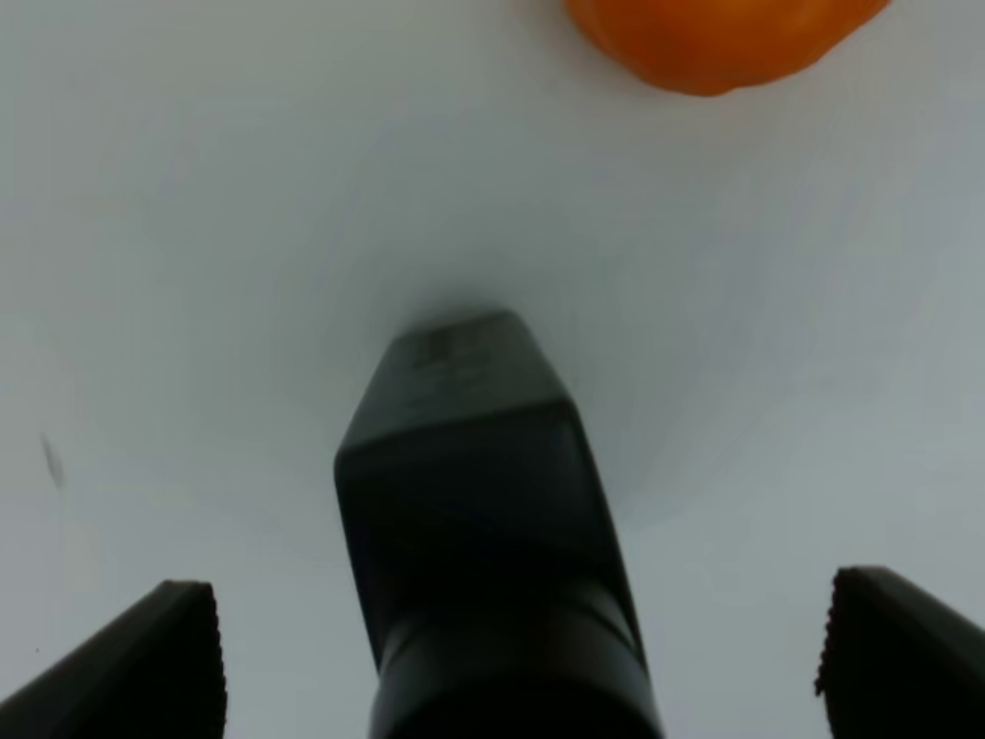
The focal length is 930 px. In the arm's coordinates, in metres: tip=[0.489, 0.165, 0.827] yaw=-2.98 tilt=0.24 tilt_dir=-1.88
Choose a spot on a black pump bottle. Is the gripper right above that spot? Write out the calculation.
Black pump bottle: at (485, 522)
Where the gripper would land: (526, 602)
Gap right in the picture ≈ -0.006 m
Gap up in the picture ≈ 0.013 m
Picture right, in the arm's axes = (cos(yaw), sin(yaw)) = (cos(-2.98), sin(-2.98)) = (-0.987, -0.161)
Picture up, in the arm's axes = (-sin(yaw), cos(yaw)) = (0.161, -0.987)
Move = gap right × picture right + gap up × picture up = -0.006 × (-0.987, -0.161) + 0.013 × (0.161, -0.987) = (0.008, -0.012) m
Goal = tip + move = (0.489, 0.165) + (0.008, -0.012) = (0.497, 0.153) m
Distance to move = √(0.008² + (-0.012)²) = 0.014 m
Lined up (within 0.02 m)? 0.014 < 0.02, so yes
